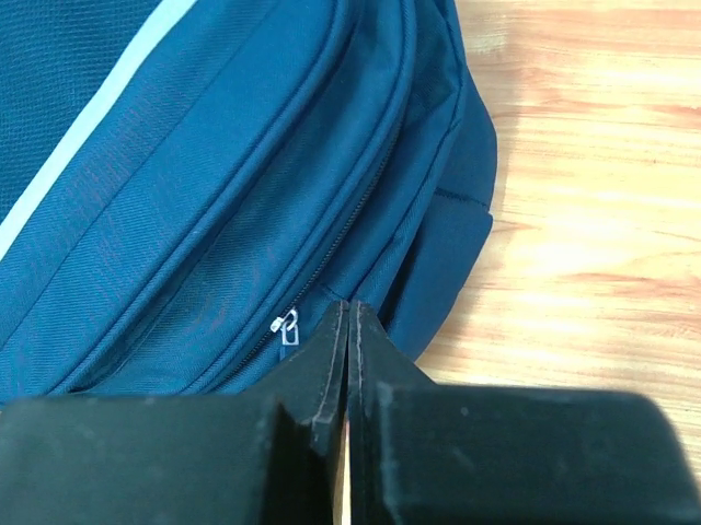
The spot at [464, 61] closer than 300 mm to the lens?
Yes
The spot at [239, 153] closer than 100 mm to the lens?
No
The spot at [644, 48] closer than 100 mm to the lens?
No
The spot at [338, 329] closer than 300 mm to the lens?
Yes
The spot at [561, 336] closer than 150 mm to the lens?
No
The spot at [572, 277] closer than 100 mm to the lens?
No
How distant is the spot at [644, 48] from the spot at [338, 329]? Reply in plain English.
Around 248 mm.
